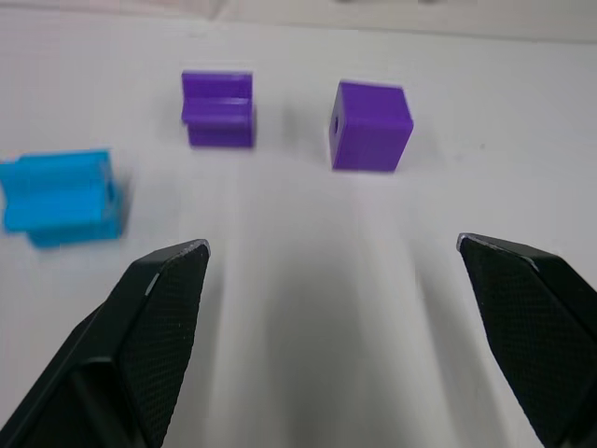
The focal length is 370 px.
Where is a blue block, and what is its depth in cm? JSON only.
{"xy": [64, 197], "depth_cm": 12.3}
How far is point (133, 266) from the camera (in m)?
0.07
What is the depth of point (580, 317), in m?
0.06
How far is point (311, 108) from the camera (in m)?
0.21
